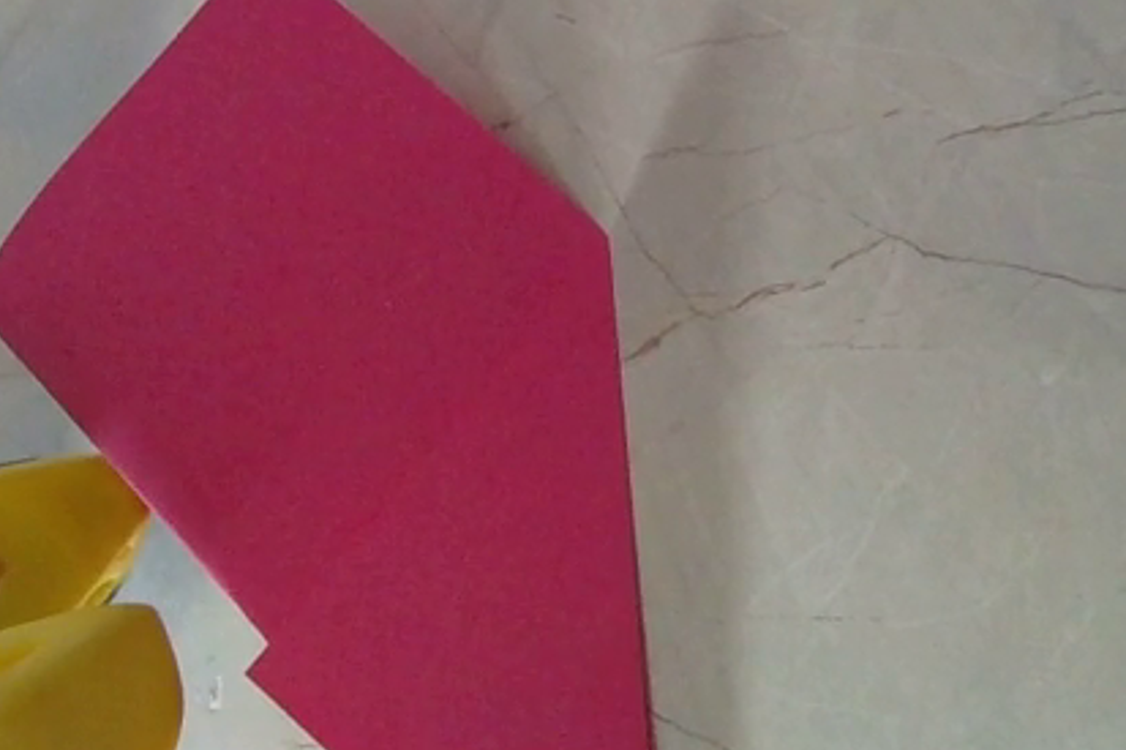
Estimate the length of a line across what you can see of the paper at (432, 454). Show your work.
Real size ≈ 9.1 cm
Edge pixels: (263, 637), (610, 263)
Size in pixels = √((610 - 263)² + (637 - 263)²) = 510 px
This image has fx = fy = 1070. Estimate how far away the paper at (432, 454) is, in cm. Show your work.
Depth = focal length × real size / size in pixels = 1070 × 9.1 / 510 = 19.1 cm
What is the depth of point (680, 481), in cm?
17.2
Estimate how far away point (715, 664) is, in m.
0.166
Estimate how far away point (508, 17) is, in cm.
20.2
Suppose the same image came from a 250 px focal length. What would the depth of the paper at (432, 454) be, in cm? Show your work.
Depth = focal length × real size / size in pixels = 250 × 9.1 / 510 = 4.5 cm
